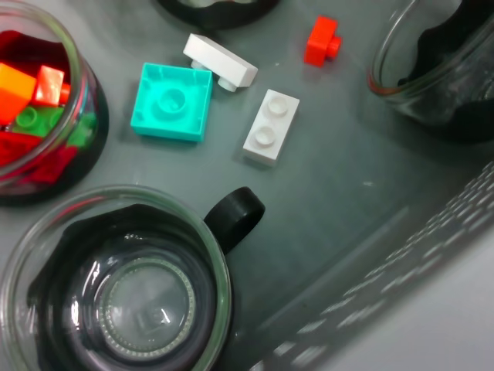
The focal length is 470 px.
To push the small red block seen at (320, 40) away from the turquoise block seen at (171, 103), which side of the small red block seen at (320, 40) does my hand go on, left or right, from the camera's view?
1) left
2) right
1)
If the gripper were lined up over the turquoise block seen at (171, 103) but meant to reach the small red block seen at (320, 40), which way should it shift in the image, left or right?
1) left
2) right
2)
